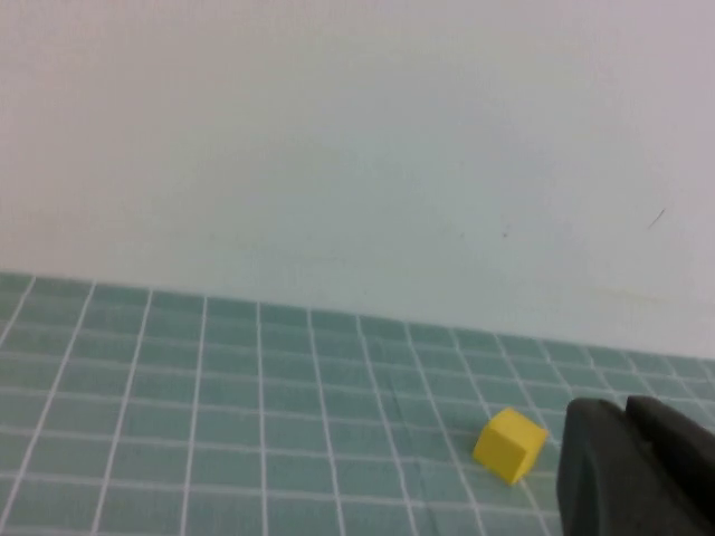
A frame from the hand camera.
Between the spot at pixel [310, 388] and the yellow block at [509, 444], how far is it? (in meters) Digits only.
0.162
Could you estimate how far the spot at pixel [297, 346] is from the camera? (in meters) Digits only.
0.601
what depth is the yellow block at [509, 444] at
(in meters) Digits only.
0.494
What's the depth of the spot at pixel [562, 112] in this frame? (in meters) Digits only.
0.608
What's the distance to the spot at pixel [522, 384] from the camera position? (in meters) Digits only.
0.635
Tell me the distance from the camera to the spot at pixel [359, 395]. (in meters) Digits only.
0.557
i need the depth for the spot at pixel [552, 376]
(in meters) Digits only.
0.664
